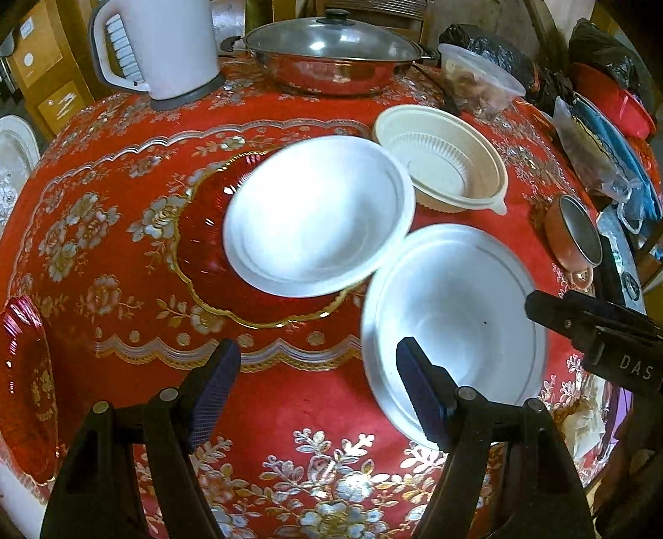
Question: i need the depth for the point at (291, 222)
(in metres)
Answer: 0.204 m

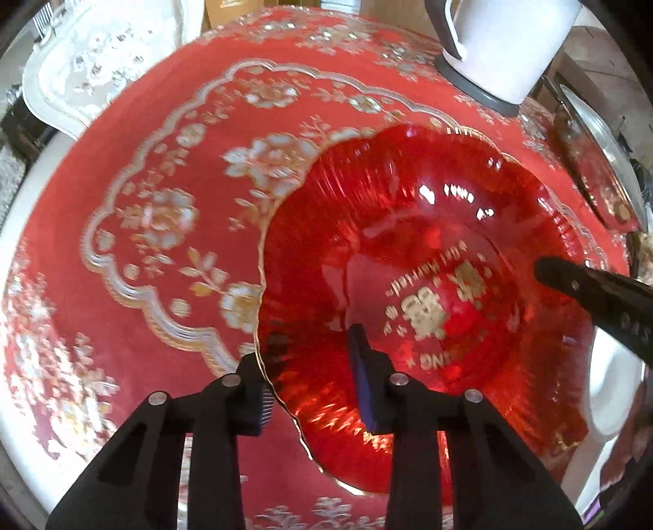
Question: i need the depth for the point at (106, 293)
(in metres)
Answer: 0.135 m

